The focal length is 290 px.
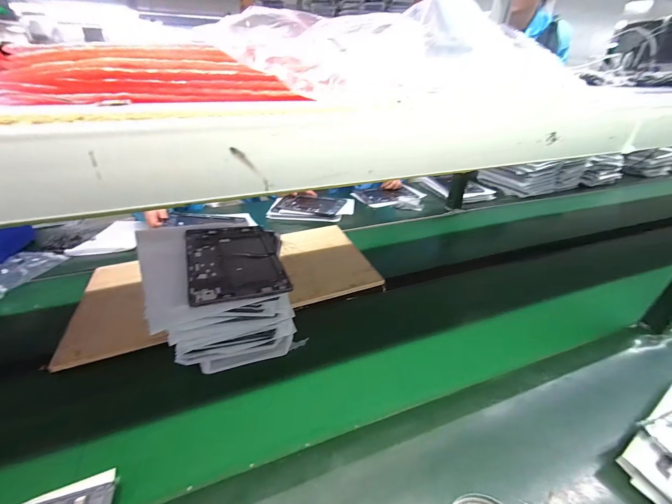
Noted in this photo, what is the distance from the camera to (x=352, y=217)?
1168mm

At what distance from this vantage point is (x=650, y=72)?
32.92 inches

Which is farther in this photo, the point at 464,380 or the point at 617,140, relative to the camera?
the point at 464,380

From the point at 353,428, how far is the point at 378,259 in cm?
70.8

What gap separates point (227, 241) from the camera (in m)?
0.63

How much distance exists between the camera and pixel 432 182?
1389 mm

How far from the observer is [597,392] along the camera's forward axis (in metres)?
0.51

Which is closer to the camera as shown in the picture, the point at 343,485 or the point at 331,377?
the point at 343,485

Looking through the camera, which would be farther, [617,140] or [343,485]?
[343,485]

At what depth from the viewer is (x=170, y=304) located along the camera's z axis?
1.427ft

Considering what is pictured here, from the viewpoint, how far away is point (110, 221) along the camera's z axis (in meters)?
1.05

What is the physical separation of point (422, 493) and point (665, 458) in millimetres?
338

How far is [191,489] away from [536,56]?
68.0 centimetres

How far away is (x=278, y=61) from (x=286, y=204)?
0.92 meters

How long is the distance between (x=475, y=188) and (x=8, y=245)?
168.4 cm

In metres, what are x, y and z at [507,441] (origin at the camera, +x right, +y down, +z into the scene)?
(0.279, 0.308, 0.472)

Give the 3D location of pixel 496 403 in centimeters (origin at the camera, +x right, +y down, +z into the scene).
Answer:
(28.1, 26.6, 51.0)

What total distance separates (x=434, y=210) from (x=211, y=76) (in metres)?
1.06

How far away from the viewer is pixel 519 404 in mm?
510

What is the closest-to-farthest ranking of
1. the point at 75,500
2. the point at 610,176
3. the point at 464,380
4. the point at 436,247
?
the point at 75,500, the point at 464,380, the point at 436,247, the point at 610,176

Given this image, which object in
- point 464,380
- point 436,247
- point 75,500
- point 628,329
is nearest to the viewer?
point 75,500

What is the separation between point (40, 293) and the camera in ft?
2.46

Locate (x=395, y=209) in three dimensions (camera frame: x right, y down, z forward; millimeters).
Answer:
(241, -173, 1180)
